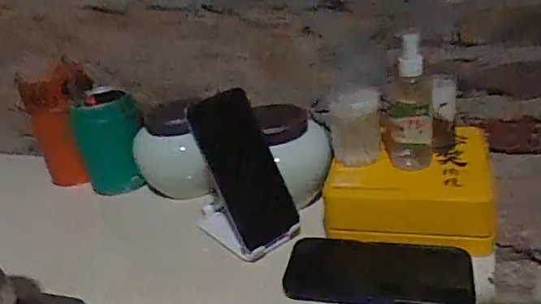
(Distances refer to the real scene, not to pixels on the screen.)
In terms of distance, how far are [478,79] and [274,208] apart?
287 millimetres

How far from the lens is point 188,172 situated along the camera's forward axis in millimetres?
641

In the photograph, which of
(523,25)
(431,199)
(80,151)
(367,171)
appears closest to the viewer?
(431,199)

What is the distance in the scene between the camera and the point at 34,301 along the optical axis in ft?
1.41

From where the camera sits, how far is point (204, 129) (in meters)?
0.53

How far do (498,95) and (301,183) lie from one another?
26.3 centimetres

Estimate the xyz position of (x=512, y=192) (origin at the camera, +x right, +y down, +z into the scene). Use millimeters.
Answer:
(299, 50, 624)

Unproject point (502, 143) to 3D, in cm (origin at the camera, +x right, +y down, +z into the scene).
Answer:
(28.5, -1.0, 62.1)

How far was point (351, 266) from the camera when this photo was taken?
515 millimetres

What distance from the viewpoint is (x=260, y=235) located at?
593 millimetres

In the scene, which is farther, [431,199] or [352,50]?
[352,50]

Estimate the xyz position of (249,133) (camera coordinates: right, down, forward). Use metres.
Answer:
(-0.022, -0.019, 0.536)

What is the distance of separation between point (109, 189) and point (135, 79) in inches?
7.37

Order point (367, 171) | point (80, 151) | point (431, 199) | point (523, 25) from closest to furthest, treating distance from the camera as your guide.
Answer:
point (431, 199) → point (367, 171) → point (523, 25) → point (80, 151)

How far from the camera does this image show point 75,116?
2.235ft

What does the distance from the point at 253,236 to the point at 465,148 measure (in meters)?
0.26

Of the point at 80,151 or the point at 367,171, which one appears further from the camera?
the point at 80,151

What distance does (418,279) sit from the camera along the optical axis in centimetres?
50.9

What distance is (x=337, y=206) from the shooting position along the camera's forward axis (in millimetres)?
523

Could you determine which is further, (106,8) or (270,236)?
(106,8)

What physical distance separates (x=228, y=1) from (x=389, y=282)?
40.1 centimetres

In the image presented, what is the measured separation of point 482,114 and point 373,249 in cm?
24.0

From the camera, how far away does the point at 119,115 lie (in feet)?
2.23
